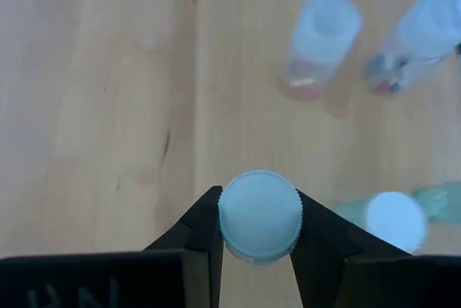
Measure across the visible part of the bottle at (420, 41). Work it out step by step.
Actual span ~ 3.3 cm
Endpoints: (402, 19), (438, 62)
Apparent span = sqrt((438 - 402)**2 + (62 - 19)**2) = 56 px
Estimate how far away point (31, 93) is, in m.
0.251
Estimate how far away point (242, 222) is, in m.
0.089
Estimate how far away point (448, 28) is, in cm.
14.5
